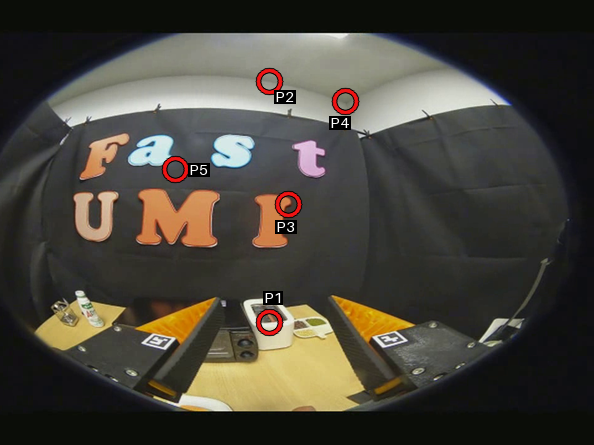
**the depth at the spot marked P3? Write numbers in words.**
ninety-four centimetres

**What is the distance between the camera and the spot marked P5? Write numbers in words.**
seventy-seven centimetres

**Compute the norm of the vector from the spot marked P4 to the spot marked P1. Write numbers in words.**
two hundred twenty-four centimetres

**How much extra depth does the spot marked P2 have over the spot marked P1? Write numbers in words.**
ninety centimetres

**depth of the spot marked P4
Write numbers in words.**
one hundred seventy-one centimetres

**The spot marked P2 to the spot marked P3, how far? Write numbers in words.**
one hundred fifty centimetres

